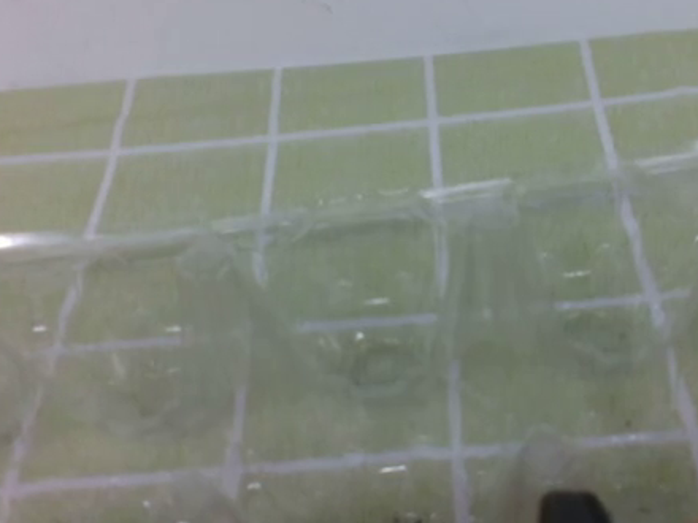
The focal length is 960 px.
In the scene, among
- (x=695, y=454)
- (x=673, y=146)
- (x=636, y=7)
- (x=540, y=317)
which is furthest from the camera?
(x=636, y=7)

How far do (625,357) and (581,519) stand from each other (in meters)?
0.121

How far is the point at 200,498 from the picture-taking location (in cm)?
20.3

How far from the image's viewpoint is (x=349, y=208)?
0.265 m

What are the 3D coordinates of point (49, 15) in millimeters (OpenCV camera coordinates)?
(-92, -76, 310)

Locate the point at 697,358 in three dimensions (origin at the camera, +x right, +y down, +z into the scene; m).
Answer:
(0.079, 0.022, 0.214)

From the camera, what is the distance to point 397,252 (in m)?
0.250

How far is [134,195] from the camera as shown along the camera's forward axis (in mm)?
279

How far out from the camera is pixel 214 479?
20.7 centimetres

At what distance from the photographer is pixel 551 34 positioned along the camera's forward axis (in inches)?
12.00

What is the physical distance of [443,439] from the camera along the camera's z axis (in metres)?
0.207

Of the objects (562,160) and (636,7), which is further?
(636,7)

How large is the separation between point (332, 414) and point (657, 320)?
0.261 feet

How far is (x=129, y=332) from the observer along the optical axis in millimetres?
241

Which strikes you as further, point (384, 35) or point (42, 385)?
point (384, 35)

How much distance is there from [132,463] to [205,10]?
15.3 cm

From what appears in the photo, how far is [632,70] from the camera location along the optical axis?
0.290m

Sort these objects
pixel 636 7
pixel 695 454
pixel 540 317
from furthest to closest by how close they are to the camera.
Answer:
pixel 636 7 > pixel 540 317 > pixel 695 454

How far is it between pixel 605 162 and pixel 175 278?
120 millimetres

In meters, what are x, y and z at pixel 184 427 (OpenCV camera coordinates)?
(-0.037, 0.037, 0.218)

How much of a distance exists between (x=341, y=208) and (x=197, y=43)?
0.086 m

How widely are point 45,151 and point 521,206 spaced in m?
0.145

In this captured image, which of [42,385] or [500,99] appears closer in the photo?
[42,385]
